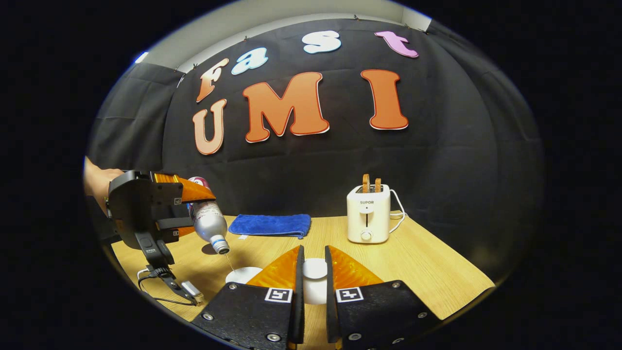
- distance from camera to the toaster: 380 mm.
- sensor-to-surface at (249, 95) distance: 596 mm.
